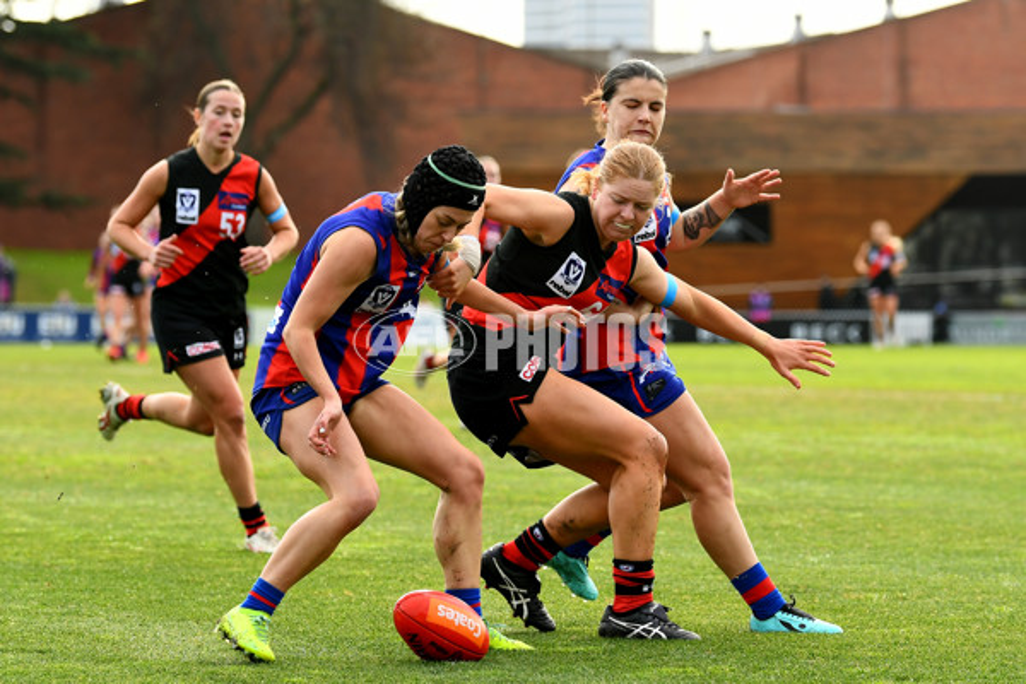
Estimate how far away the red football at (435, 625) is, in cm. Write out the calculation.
Opposite edges: (395, 627), (487, 628)
Physical size ≈ 30.9 cm
Size in the image = √((487 - 395)² + (628 - 627)²) = 92 px
Focal length ≈ 3150 px
Distance = focal length · physical size / size in the image = 3150 · 30.9 / 92 = 1058.0 cm
